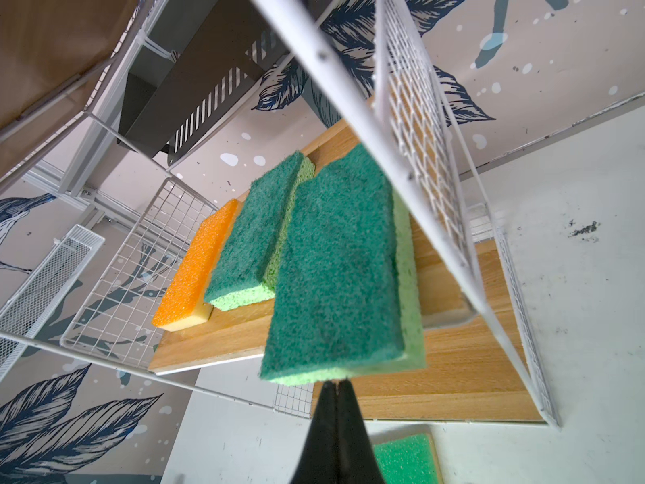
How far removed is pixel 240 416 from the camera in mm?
514

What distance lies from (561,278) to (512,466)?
18.3 cm

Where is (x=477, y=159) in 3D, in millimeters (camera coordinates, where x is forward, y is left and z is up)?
(447, -266, 132)

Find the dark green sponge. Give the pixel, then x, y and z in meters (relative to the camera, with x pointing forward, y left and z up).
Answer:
(336, 268), at (0.117, -0.007, -0.011)

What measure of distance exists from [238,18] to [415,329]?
25.3 cm

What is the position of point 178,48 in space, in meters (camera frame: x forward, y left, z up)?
(0.349, 0.180, 0.228)

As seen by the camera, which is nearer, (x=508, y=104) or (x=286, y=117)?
(x=508, y=104)

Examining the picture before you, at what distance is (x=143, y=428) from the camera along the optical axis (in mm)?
637

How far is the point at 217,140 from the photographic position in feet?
1.702

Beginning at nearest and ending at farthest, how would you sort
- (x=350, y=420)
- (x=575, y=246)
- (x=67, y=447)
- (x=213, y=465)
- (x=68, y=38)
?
(x=350, y=420) < (x=68, y=38) < (x=575, y=246) < (x=213, y=465) < (x=67, y=447)

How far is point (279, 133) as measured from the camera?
488mm

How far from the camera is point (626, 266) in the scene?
0.253 m

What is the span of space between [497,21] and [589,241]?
10.55 inches

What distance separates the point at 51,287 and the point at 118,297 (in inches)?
5.10

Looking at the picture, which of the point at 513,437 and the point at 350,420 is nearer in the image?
the point at 350,420

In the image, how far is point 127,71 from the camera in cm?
37.9

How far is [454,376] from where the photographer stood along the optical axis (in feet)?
0.975

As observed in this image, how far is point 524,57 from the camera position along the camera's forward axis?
337 millimetres
